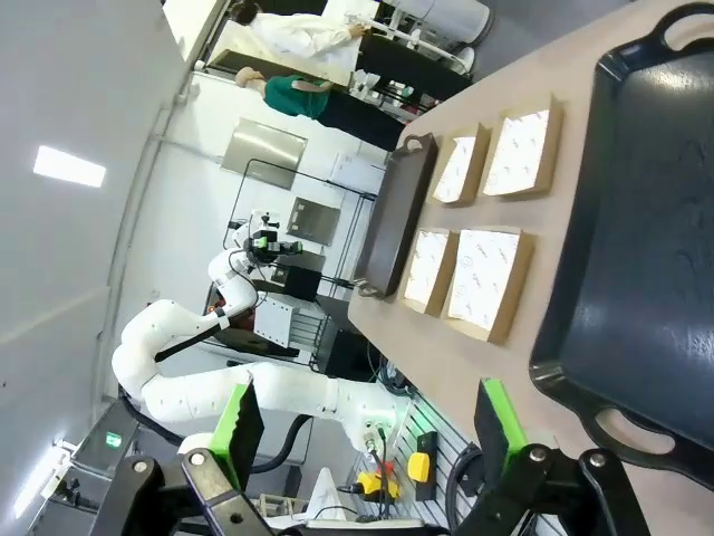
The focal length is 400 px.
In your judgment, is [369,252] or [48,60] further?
[48,60]

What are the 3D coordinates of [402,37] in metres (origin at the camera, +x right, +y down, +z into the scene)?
(0.336, -1.857, 2.742)

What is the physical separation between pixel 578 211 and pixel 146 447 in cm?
441.8

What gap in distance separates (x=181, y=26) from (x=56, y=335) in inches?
118.58

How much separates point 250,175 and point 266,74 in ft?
4.10

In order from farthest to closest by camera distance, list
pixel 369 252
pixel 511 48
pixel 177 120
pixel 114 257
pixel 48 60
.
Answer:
1. pixel 177 120
2. pixel 114 257
3. pixel 511 48
4. pixel 48 60
5. pixel 369 252

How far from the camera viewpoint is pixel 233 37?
4091 millimetres

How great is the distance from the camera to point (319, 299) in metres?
2.36

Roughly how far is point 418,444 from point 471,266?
18.21 inches

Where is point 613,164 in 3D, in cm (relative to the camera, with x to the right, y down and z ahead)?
(26.9, -11.9, 35.7)

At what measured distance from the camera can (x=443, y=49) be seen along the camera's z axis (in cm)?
314.3

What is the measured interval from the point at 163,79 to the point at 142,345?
332.7 cm

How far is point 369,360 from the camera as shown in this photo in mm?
1818

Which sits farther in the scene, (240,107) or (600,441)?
(240,107)

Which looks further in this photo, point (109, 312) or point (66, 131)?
point (109, 312)

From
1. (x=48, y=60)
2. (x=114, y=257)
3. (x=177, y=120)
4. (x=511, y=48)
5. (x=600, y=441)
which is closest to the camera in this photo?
(x=600, y=441)

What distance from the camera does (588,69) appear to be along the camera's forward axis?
0.42 m

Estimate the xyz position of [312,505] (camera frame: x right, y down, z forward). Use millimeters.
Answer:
(-148, 734, 1158)

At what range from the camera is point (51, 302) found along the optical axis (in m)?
2.33

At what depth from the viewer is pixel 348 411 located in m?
0.97

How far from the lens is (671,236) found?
27.3 cm

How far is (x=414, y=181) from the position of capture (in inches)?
36.54

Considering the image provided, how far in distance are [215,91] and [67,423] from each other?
146.27 inches
